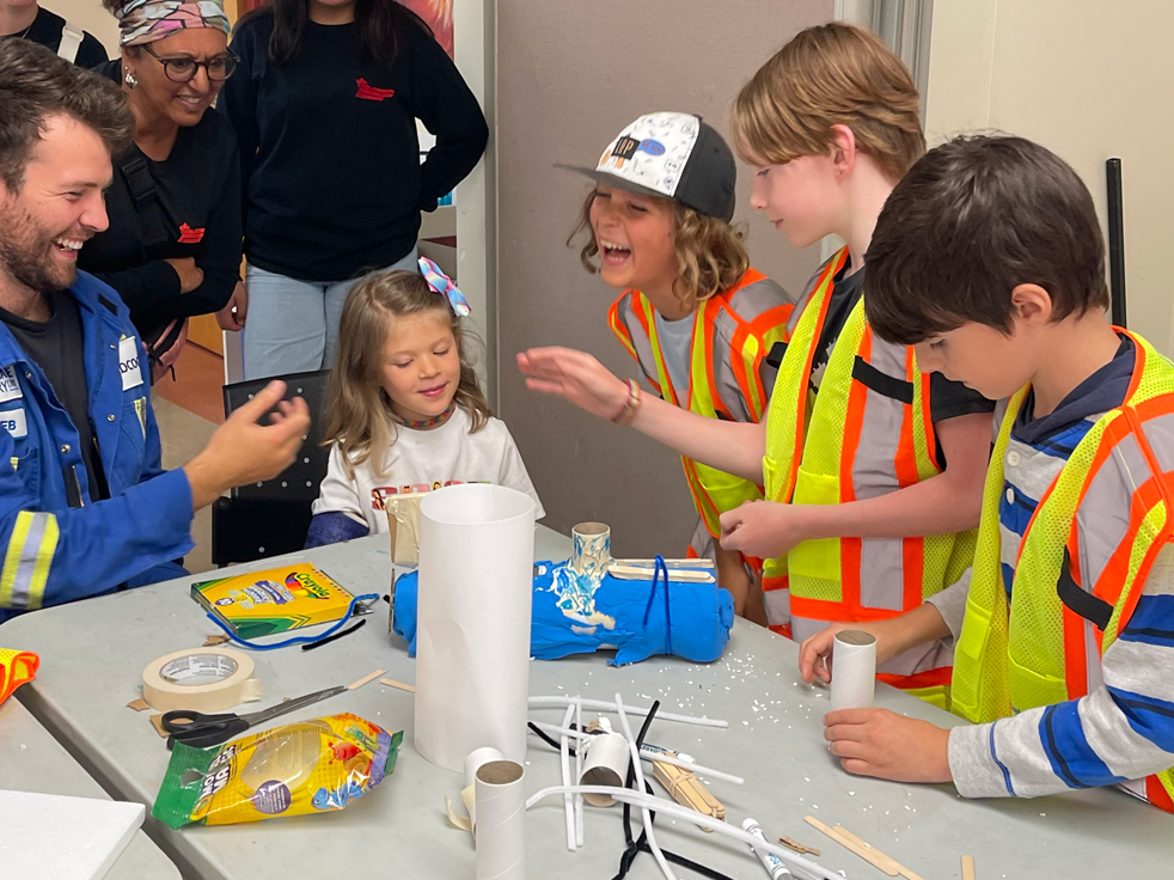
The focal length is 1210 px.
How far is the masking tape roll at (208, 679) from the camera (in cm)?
135.6
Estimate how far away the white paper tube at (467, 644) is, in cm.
118.8
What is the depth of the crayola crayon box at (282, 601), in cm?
160.8
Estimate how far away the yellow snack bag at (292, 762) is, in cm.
115.3
